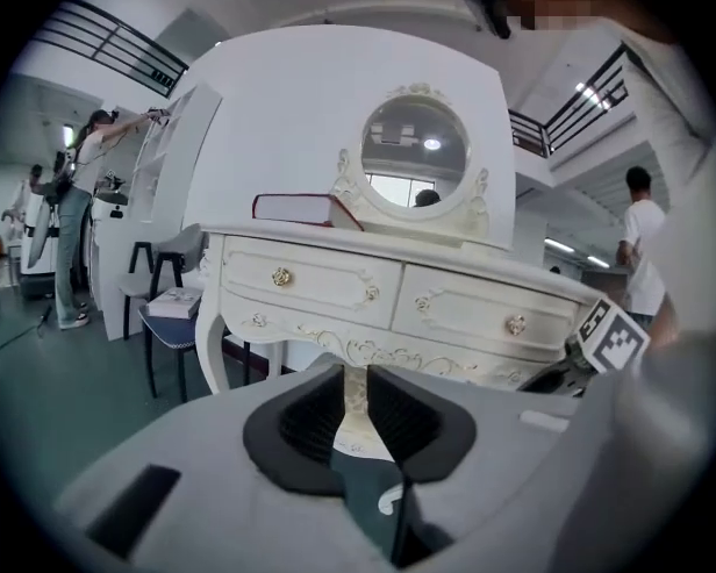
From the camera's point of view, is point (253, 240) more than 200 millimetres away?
Yep
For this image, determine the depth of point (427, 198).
Point (427, 198) sits about 682 millimetres away.
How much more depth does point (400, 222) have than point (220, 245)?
Estimated 335 millimetres.
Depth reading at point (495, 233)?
Somewhere near 641 millimetres.
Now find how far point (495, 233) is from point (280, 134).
I'd say 1218 millimetres.
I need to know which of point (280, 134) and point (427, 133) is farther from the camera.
I think point (280, 134).
